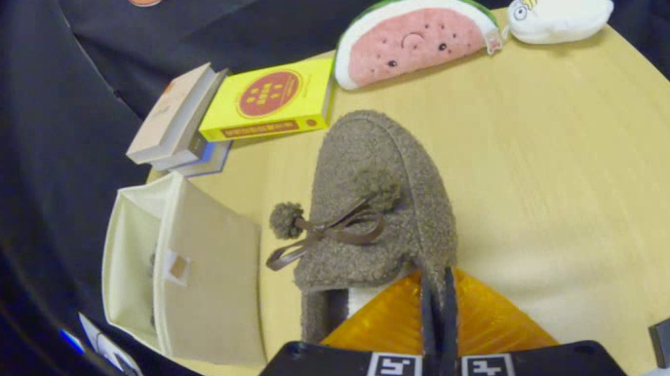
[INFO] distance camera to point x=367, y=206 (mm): 162
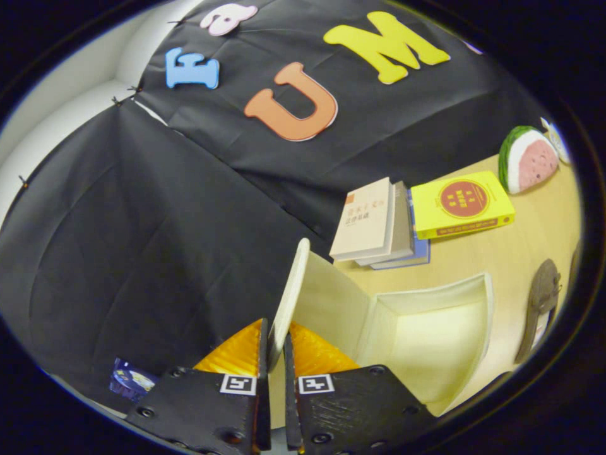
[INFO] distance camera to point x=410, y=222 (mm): 495
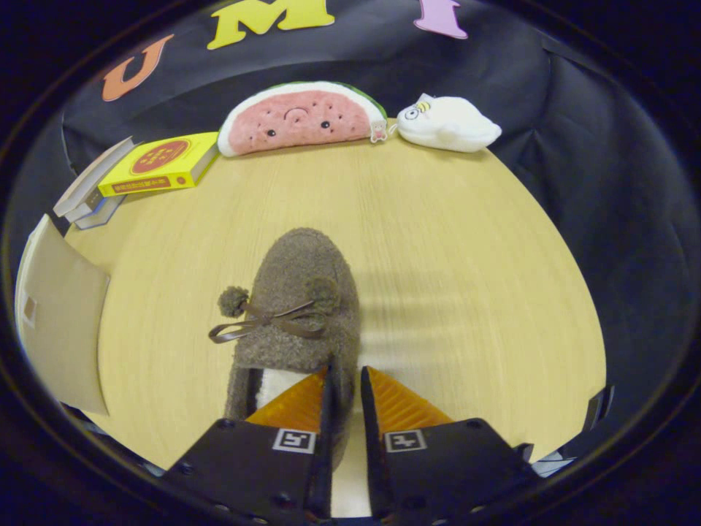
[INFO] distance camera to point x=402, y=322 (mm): 191
